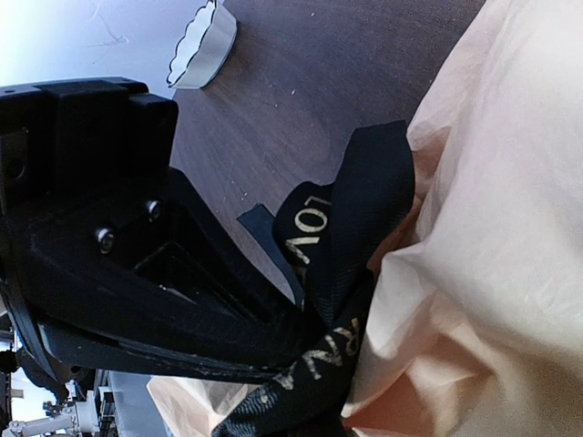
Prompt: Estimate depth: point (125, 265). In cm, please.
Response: 7.7 cm

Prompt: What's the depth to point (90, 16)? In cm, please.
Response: 40.0 cm

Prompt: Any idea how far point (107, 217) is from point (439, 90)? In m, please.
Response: 0.120 m

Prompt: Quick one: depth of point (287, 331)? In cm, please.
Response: 7.8 cm

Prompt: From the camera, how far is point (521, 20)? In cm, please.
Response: 4.6 cm

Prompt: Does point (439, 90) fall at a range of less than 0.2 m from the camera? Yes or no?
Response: yes

